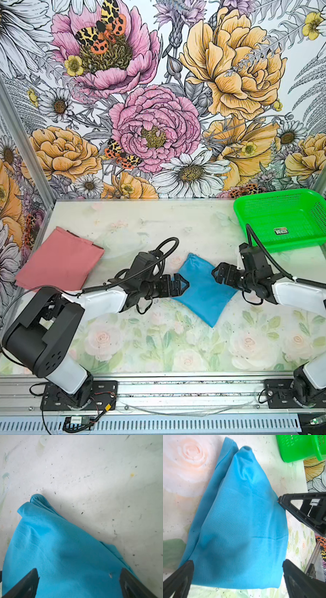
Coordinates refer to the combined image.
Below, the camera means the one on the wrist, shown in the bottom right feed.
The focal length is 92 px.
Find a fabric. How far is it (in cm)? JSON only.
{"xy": [238, 519], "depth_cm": 12.8}
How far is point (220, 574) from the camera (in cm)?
10.9
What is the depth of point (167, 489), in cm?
10.8
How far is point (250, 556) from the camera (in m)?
0.131
